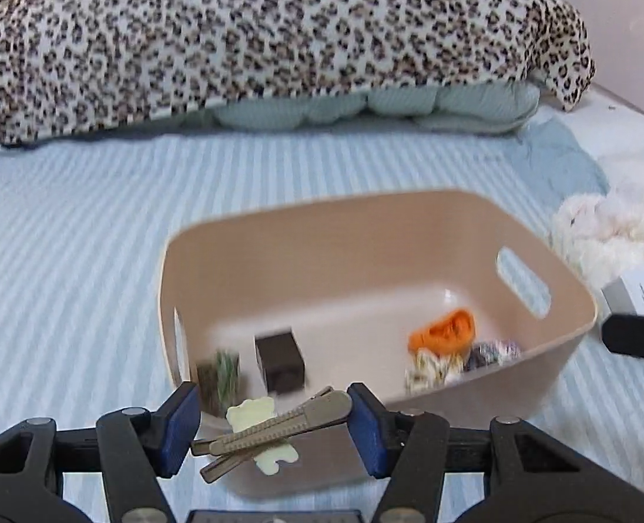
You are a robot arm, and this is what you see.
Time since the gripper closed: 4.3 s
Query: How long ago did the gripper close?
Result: 4.3 s
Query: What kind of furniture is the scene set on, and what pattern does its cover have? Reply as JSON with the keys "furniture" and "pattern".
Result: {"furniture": "bed", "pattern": "stripes"}
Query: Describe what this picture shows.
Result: A robot gripper holds a brown clip-like object with a pale yellow shape on it, in front of a beige bin holding a few small items on a bed with a leopard-print pillow or cushion behind.
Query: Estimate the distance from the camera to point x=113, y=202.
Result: 0.57 m
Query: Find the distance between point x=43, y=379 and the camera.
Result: 0.32 m
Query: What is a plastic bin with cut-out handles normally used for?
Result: Storing and carrying things
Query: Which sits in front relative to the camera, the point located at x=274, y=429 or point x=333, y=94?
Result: the point located at x=274, y=429
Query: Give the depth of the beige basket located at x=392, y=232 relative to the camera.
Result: 0.38 m
